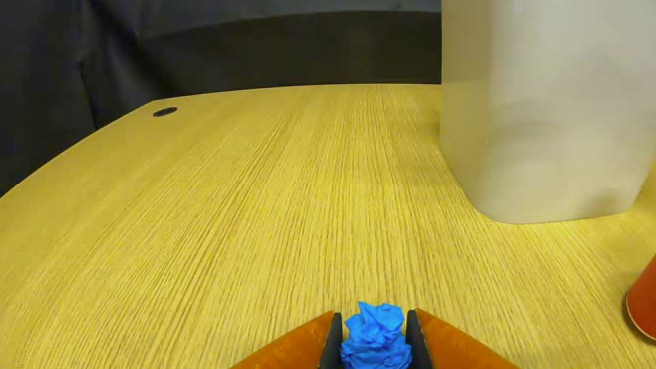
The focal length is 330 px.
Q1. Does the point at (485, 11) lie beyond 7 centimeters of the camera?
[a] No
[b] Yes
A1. b

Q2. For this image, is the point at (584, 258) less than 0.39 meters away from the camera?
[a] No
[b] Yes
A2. b

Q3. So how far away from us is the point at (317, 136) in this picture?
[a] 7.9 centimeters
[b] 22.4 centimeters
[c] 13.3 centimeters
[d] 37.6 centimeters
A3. d

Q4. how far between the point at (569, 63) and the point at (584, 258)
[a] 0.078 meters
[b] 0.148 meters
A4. b

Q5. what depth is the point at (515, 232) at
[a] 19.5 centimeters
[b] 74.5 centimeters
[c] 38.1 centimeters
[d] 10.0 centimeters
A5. a

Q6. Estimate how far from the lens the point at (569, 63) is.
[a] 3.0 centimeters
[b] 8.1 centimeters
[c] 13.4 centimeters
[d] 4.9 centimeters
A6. c

